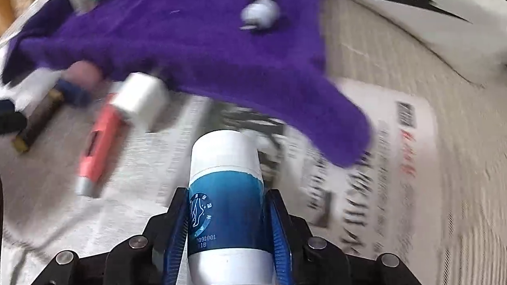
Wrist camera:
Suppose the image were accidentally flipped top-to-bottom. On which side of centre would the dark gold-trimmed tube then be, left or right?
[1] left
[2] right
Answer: 1
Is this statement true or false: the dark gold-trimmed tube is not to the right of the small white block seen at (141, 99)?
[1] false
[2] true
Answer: 2
